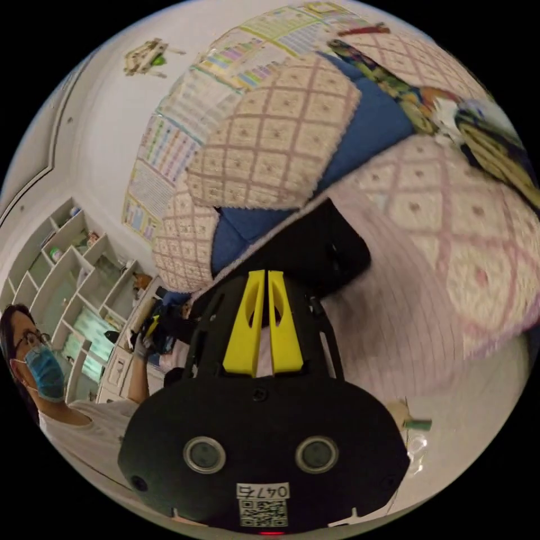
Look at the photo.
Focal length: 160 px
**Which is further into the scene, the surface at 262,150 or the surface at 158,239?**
the surface at 158,239

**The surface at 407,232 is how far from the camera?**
11.6 inches

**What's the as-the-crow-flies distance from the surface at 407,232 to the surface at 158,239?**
68.2 inches

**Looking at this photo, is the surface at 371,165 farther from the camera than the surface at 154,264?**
nope

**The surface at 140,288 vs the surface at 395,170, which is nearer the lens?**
the surface at 395,170

